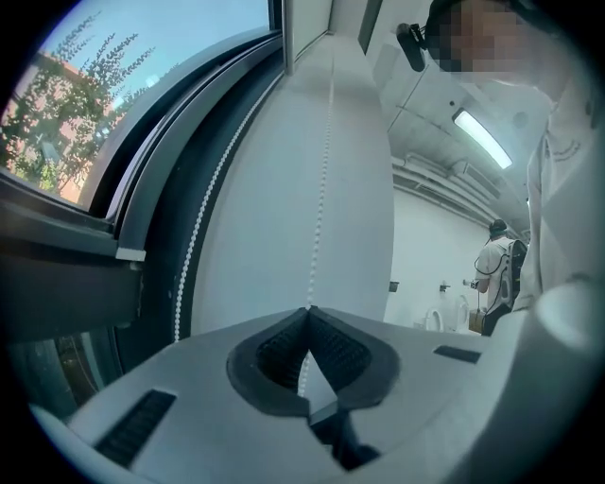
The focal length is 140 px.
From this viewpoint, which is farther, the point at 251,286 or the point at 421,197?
the point at 421,197

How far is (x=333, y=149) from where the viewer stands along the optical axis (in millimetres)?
178

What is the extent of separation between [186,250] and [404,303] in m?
2.20

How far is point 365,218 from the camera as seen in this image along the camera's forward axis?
162 mm

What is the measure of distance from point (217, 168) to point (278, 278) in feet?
0.49

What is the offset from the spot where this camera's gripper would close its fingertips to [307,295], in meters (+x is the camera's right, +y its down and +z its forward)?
(-0.004, 0.006, 0.038)

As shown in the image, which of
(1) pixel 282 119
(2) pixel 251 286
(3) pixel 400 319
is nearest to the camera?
(2) pixel 251 286

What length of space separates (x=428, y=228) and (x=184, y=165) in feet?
8.69

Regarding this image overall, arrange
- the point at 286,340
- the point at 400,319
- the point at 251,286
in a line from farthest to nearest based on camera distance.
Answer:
the point at 400,319
the point at 251,286
the point at 286,340

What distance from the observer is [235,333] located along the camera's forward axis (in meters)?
0.07

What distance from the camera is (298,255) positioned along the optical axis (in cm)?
15.3

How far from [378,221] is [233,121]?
23.9cm

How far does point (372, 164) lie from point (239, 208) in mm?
189

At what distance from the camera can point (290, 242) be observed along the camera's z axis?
15.5 centimetres

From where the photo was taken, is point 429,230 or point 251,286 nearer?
point 251,286

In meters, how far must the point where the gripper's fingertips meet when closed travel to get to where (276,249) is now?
0.07

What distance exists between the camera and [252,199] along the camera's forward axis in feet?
0.53

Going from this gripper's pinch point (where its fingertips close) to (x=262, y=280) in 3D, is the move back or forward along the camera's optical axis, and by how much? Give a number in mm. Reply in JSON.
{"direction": "forward", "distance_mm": 38}

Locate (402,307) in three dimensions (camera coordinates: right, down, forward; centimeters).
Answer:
(129.5, 88.7, 155.4)

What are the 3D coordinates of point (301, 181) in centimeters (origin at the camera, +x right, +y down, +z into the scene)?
(-0.3, -7.3, 16.8)

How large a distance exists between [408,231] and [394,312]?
113.3 centimetres

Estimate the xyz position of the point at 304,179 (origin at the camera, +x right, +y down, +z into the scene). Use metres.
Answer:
(0.002, -0.076, 0.168)

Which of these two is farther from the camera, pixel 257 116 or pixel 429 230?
pixel 429 230

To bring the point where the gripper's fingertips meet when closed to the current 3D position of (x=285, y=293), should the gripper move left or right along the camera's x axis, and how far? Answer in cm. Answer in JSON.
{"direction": "left", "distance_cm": 2.7}

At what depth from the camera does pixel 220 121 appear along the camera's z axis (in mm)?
147

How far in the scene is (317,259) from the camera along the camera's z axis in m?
0.15

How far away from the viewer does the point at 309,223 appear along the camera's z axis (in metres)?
0.16
